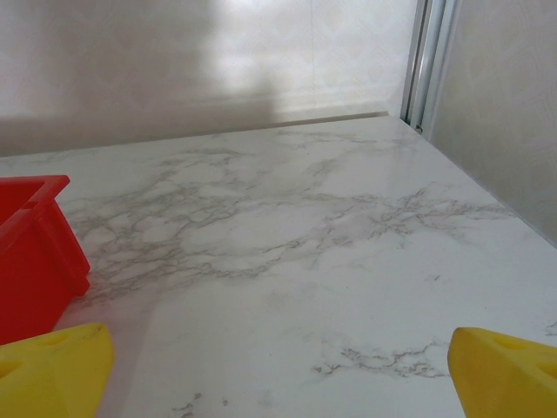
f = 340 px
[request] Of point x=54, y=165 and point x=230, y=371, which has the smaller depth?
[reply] point x=230, y=371
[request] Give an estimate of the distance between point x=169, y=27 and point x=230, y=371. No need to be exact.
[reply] 38 cm
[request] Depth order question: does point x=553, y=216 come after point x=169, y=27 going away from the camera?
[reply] no
